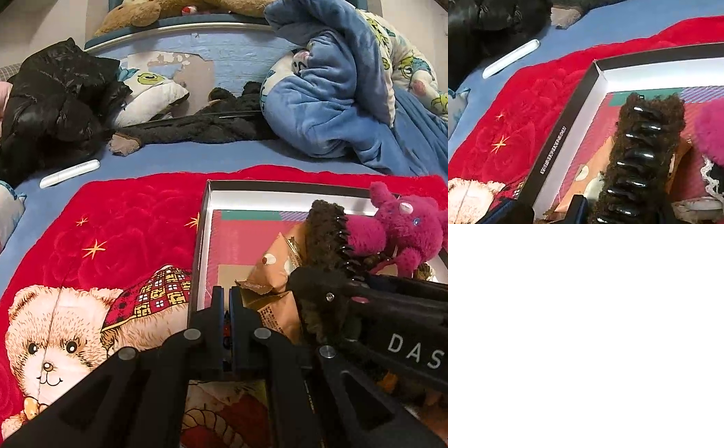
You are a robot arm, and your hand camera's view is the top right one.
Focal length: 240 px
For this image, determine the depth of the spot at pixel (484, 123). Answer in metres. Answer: 0.372 meters
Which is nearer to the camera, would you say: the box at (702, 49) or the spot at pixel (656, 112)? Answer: the spot at pixel (656, 112)
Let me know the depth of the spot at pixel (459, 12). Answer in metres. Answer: 0.505 meters
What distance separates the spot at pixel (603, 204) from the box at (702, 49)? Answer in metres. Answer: 0.161 meters
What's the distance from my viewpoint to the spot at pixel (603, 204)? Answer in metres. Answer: 0.097 meters
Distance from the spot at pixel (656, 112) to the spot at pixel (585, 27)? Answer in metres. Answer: 0.456 meters
